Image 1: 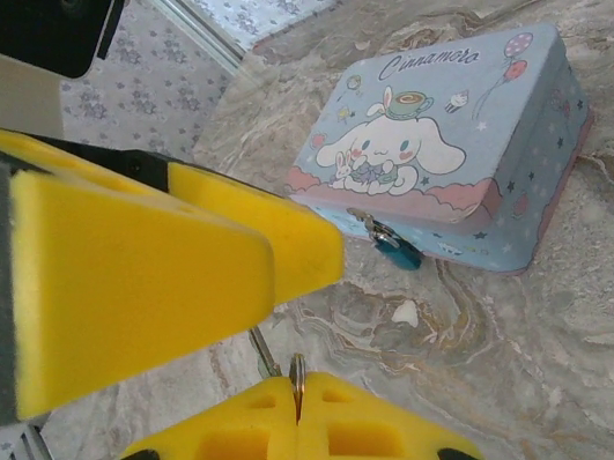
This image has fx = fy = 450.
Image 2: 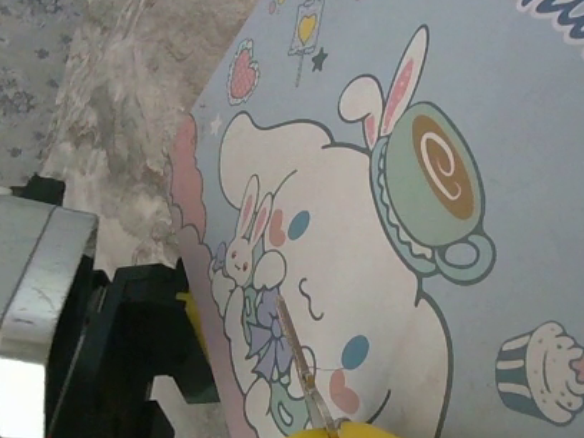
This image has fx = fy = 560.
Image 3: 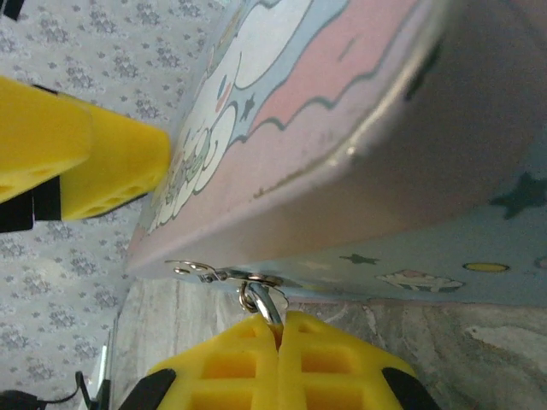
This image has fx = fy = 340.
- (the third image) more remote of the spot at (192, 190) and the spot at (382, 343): The spot at (382, 343)
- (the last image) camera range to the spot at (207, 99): 107 mm
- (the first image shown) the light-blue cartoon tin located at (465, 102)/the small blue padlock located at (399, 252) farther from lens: The small blue padlock
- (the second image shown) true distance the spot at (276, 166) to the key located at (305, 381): 55 mm
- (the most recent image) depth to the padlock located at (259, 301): 91 mm
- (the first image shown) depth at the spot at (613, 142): 272 mm
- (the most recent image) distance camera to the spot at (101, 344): 681 mm
